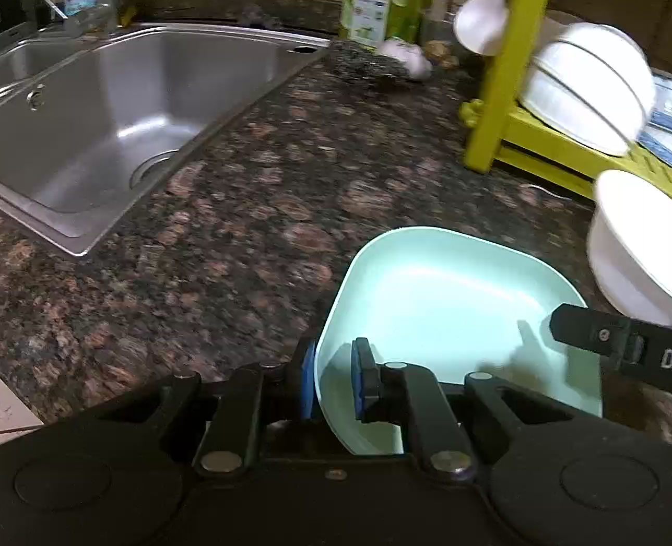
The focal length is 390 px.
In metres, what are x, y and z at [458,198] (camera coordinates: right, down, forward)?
(0.092, -0.056, 0.278)

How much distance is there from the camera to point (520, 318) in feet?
0.638

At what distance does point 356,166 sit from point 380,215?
56 mm

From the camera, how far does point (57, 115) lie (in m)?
0.474

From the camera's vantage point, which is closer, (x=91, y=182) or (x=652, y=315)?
(x=652, y=315)

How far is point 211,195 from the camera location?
0.835 ft

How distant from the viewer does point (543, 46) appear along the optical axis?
0.262m

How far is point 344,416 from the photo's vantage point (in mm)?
150

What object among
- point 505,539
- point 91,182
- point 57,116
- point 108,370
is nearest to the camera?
point 505,539

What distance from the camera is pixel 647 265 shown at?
0.537ft

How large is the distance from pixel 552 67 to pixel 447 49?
0.246 metres

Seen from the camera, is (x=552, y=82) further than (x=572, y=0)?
No

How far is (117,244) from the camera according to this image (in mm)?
219

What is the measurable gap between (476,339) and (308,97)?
0.959ft

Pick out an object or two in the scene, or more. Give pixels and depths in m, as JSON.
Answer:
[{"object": "sink", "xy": [99, 125], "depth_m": 0.567}, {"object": "mint green plate", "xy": [444, 302], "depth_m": 0.199}, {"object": "granite counter", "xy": [240, 208], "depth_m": 0.249}]

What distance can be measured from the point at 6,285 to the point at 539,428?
28.4cm

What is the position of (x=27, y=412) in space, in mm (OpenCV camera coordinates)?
(-157, 73, 143)

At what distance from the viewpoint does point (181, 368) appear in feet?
0.571
